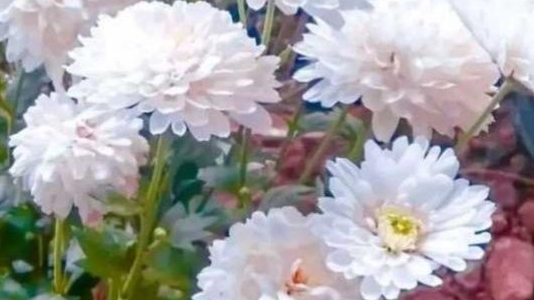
(1) Teleop here, how wide is the flower center at [398, 230] so I can set the jaws? (in millimetres)
Solution: ~15 millimeters
